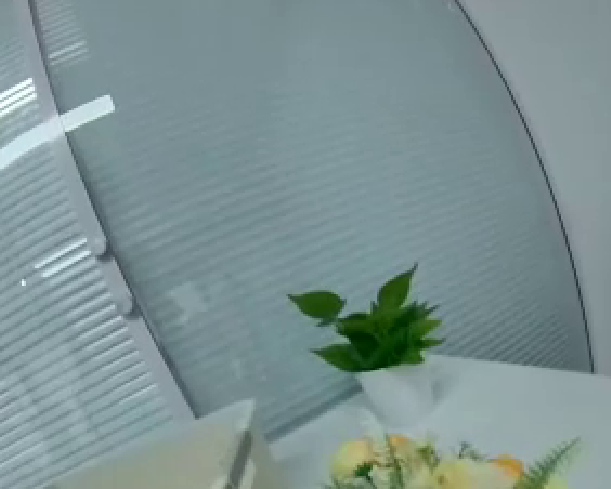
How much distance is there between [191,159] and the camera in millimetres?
600

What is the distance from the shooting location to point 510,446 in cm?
25.1

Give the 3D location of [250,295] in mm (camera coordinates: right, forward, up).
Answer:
(-98, 569, -87)

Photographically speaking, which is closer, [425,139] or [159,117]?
[159,117]

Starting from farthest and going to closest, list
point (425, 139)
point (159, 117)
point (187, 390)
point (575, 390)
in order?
point (425, 139)
point (159, 117)
point (187, 390)
point (575, 390)

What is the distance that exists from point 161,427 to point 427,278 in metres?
0.599

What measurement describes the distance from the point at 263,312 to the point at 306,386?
0.516 ft

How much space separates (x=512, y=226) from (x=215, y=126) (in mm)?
718

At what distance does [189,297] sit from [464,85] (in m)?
0.849

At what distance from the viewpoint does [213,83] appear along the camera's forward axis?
645mm

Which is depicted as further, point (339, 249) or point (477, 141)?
point (477, 141)

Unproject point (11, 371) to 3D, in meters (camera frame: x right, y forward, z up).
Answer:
(-0.525, 0.437, -0.182)

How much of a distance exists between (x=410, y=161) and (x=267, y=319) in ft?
1.505

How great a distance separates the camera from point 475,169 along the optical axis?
774 mm

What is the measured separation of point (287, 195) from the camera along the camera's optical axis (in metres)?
0.628

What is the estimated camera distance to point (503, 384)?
1.241 ft

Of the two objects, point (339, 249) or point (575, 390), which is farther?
point (339, 249)

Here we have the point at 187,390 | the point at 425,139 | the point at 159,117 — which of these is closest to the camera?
the point at 187,390

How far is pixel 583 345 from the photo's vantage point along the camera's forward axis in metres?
0.793

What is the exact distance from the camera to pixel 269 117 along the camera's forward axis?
0.657 metres

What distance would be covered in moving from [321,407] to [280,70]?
68.1cm

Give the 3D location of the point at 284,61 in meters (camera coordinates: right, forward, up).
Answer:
(-0.043, 0.696, 0.388)

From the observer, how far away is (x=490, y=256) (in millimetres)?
734
